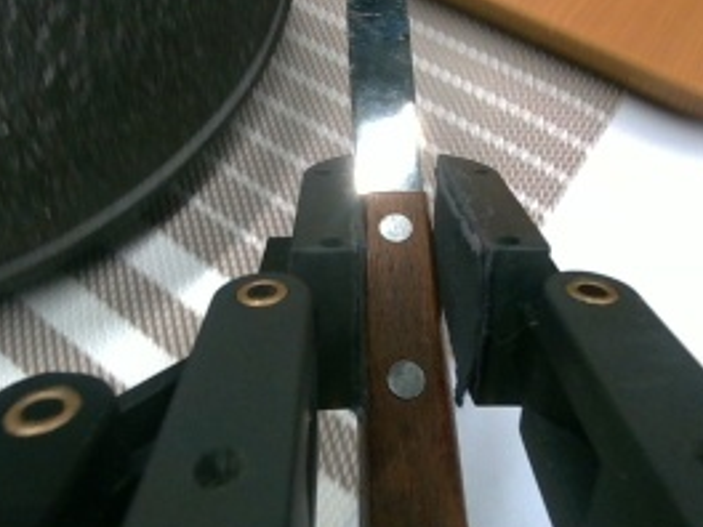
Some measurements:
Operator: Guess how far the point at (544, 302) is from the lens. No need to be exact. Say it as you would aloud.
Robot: Eight centimetres
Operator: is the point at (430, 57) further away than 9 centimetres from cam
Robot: Yes
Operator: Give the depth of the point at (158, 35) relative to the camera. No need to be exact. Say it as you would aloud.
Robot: Sixteen centimetres
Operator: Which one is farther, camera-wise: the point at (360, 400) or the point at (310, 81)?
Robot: The point at (310, 81)
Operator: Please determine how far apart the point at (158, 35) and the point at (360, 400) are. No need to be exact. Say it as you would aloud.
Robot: Thirteen centimetres
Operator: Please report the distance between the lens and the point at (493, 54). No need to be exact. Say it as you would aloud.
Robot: Eighteen centimetres
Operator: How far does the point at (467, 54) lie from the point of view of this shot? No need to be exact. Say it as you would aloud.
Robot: Eighteen centimetres
